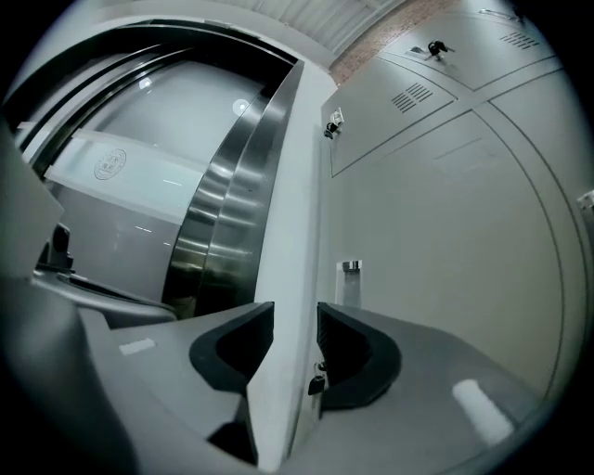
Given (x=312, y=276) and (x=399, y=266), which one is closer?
(x=399, y=266)

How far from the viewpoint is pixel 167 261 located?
0.289 metres

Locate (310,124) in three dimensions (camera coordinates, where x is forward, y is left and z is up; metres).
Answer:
(0.415, -0.048, 0.388)

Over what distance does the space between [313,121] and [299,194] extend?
369 millimetres

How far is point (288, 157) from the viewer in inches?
11.82

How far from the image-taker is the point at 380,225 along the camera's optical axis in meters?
0.162

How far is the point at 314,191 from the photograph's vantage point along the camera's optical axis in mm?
316

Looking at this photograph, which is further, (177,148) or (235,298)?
(177,148)

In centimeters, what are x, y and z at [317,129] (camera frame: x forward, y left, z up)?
(43.1, -7.6, 38.2)

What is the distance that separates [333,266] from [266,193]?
16.6 cm

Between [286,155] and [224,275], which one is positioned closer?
[224,275]

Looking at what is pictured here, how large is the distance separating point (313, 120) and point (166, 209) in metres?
0.578

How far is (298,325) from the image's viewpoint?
0.688ft

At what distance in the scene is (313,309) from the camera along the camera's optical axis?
0.718ft

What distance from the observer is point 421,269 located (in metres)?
0.109

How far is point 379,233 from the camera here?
6.38 inches

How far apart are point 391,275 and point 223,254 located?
20.7 cm

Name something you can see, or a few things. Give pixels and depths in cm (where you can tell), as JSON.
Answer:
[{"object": "key", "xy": [316, 382]}, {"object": "handle", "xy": [350, 277], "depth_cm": 18.0}]
